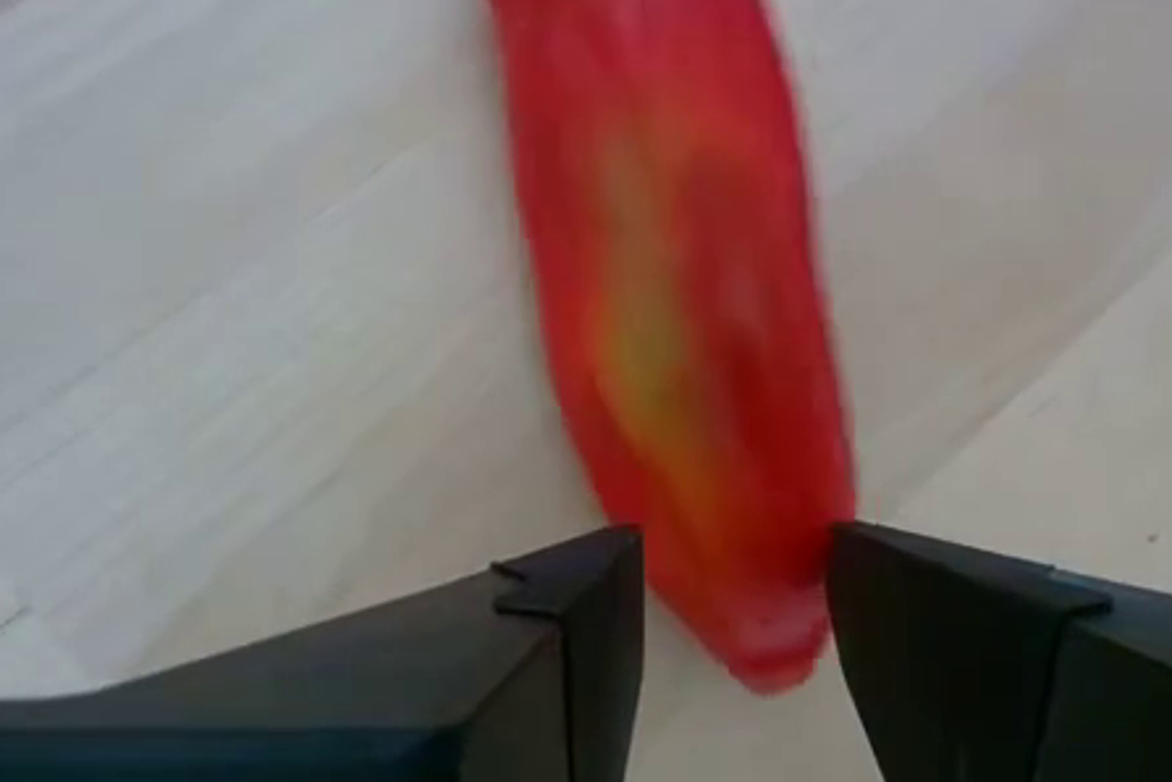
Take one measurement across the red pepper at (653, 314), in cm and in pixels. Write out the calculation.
Real size ≈ 4.1 cm
Edges: (543, 333), (818, 288)
Apparent size = √((818 - 543)² + (333 - 288)²) = 279 px
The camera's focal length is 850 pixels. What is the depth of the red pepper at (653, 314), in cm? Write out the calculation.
Distance from the camera = focal length · real size / apparent size = 850 · 4.1 / 279 = 12.5 cm
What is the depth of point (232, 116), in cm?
11.7
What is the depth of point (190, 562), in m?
0.113
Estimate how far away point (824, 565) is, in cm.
12.2
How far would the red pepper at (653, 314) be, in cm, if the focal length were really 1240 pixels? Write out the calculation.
Distance from the camera = focal length · real size / apparent size = 1240 · 4.1 / 279 = 18.2 cm
